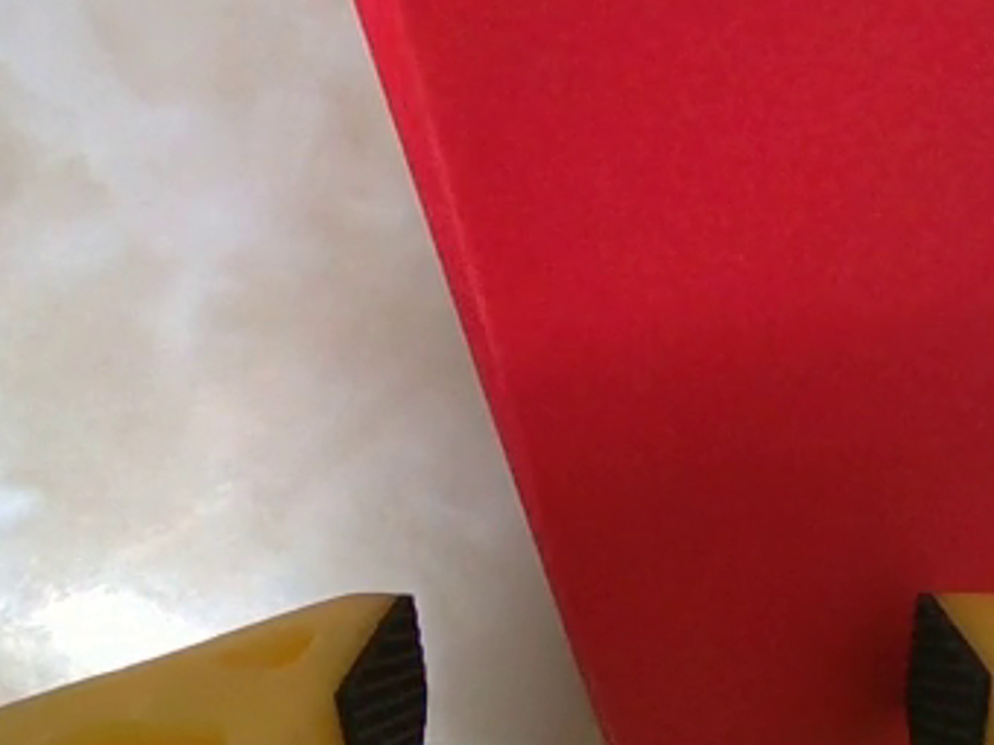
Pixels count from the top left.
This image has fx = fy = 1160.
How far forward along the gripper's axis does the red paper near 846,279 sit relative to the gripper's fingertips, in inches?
approx. 0.6 inches

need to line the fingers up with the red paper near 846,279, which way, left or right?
right

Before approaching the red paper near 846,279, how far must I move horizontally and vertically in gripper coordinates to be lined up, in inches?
0.6 inches right, 1.0 inches up

